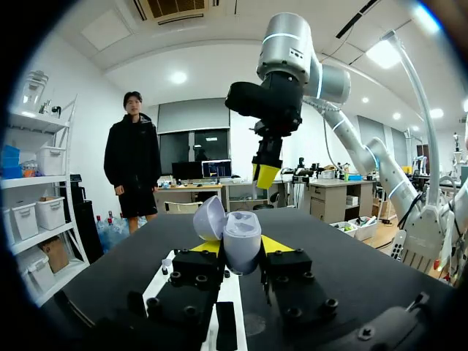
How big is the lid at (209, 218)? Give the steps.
Actual span ≈ 3.1 cm
Edges: (209, 198), (209, 240)
Apparent span = 240 - 198 = 42 px
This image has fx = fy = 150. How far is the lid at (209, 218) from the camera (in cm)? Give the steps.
Distance from the camera = focal length · actual span / apparent span = 150 · 3.1 / 42 = 11.1 cm
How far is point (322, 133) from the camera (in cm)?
295.8
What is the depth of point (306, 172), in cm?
198.7
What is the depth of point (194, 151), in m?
3.099
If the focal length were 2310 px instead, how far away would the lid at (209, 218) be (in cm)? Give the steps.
Distance from the camera = focal length · actual span / apparent span = 2310 · 3.1 / 42 = 170.5 cm
